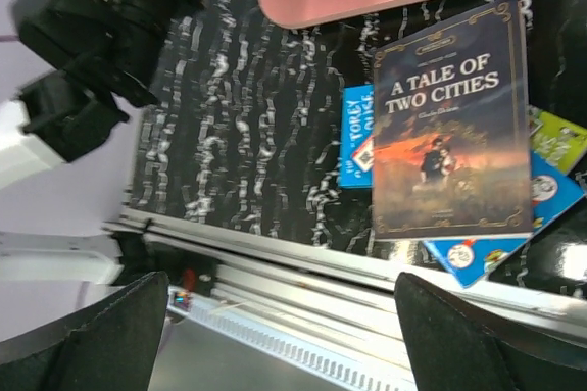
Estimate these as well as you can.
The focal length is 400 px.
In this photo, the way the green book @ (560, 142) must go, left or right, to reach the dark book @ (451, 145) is left.
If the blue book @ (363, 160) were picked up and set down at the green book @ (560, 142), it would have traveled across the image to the right.
